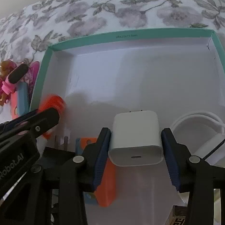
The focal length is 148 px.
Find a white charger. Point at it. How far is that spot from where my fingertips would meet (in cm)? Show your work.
Where the fingertips would meet: at (134, 133), depth ~ 12.9 cm
White charger: at (134, 141), depth ~ 9.9 cm
Ahead = object depth - fingertip depth = 9.9 - 12.9 = -3.0 cm
Right of the fingertips ~ 0.0 cm
Down from the fingertips ~ -0.3 cm
Straight-line distance = sqrt(ahead**2 + right**2 + down**2) = sqrt((-3.0)**2 + 0.0**2 + (-0.3)**2) = 3.0 cm
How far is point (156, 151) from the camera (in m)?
0.099
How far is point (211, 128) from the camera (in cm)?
14.3
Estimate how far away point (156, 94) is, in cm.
16.5
